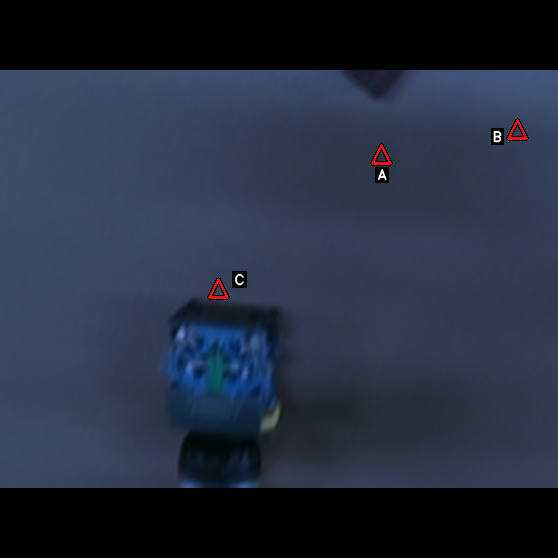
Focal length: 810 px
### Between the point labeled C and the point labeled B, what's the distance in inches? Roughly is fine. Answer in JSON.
{"estimate_in": 5}

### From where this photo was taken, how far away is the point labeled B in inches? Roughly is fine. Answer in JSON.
{"estimate_in": 10}

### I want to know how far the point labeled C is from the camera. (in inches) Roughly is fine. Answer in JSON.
{"estimate_in": 12}

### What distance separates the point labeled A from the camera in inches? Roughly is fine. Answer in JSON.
{"estimate_in": 11}

